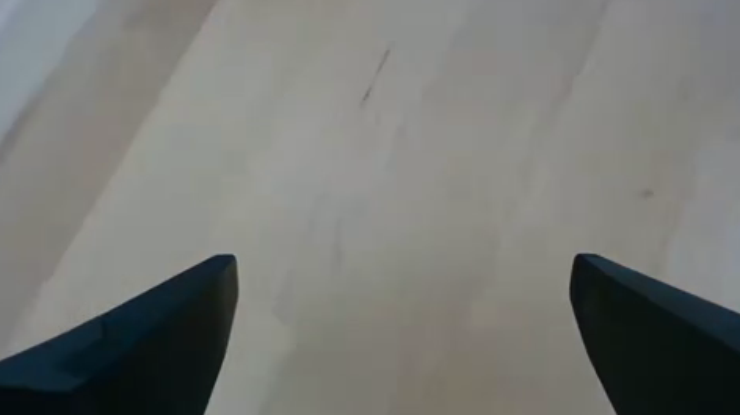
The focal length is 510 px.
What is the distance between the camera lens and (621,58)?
0.608 ft

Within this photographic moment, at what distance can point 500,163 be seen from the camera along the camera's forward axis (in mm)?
182

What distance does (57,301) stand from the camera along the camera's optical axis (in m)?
0.19

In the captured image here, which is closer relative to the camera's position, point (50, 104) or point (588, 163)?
point (588, 163)

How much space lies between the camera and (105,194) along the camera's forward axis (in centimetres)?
19.3

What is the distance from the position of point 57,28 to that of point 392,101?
14.9 centimetres

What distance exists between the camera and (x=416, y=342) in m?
0.17

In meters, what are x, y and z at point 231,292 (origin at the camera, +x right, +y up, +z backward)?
(-0.029, -0.017, -0.104)

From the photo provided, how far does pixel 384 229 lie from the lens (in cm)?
18.1

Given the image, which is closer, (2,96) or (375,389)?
(375,389)

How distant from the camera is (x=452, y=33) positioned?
19.3cm

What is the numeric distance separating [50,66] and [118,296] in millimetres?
104

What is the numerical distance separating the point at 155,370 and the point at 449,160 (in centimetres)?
13.2

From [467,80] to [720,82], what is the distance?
0.288 feet

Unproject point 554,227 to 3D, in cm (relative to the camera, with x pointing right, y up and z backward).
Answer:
(6.3, -0.7, -17.6)

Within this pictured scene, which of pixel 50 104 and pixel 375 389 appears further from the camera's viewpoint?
pixel 50 104

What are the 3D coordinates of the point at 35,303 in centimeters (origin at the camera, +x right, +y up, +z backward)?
(-12.6, -3.6, -18.7)

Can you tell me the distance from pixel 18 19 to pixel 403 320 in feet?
0.68

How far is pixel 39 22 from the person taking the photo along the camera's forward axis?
21.1 centimetres

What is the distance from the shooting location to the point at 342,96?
0.630 feet

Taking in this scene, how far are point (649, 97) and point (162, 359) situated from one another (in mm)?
179
